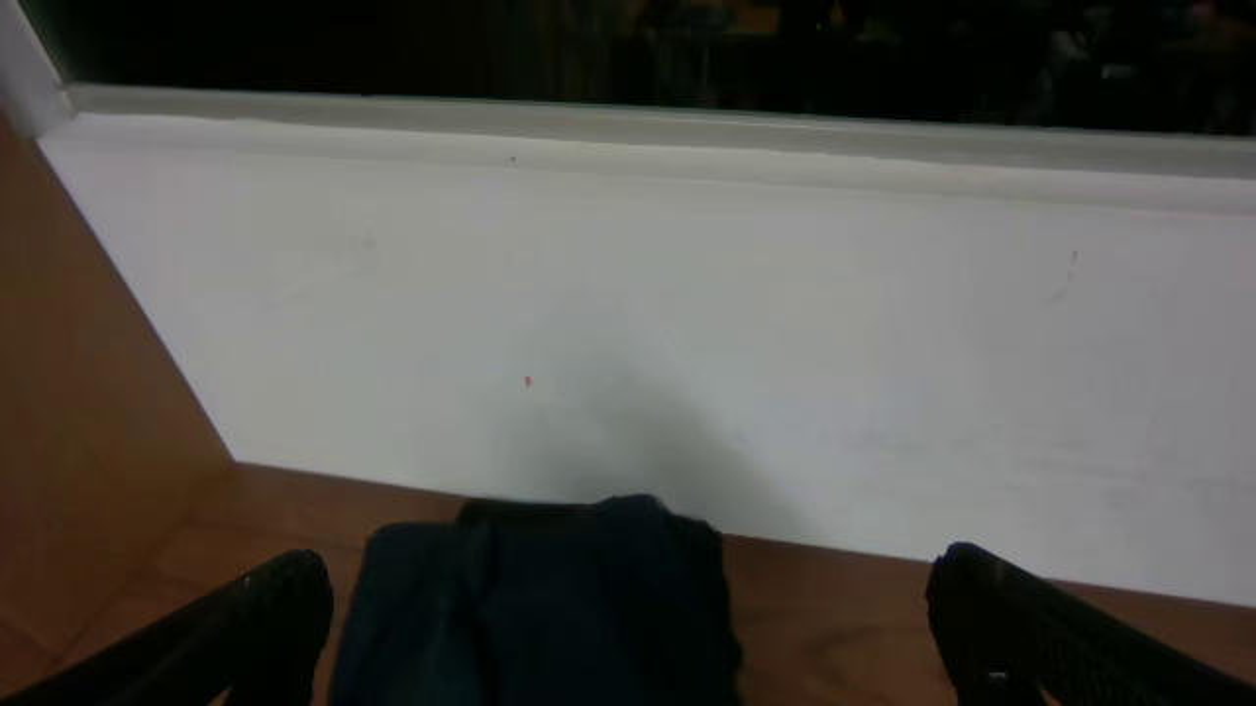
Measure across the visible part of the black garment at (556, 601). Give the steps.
Physical size ≈ 28.2 cm
Opposite edges: (354, 601), (727, 601)
Size in the image = 727 - 354 = 373 px
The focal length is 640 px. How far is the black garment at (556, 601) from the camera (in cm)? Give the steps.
Depth = focal length * physical size / size in the image = 640 * 28.2 / 373 = 48.4 cm
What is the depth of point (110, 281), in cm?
51.9
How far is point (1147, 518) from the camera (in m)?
0.494
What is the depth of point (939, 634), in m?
0.094
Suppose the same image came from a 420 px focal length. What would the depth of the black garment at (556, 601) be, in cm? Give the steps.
Depth = focal length * physical size / size in the image = 420 * 28.2 / 373 = 31.8 cm
